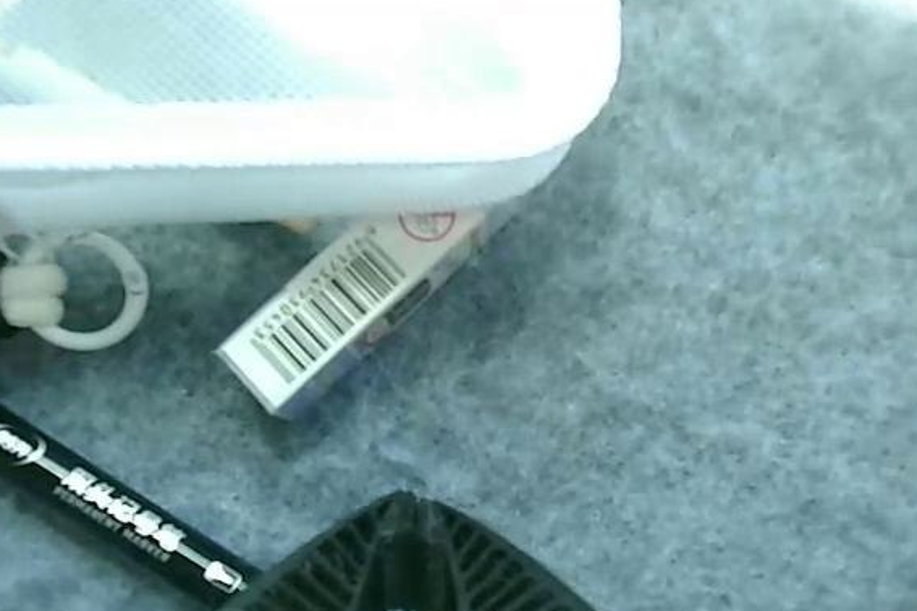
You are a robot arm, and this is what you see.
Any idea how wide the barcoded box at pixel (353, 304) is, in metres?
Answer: Just about 0.019 m.
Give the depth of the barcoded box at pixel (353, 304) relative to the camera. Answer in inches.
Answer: 4.9 in.
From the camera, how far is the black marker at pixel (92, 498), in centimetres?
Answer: The black marker at pixel (92, 498) sits about 12.7 cm away.
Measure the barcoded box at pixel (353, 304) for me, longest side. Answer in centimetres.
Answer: Approximately 4.5 cm.
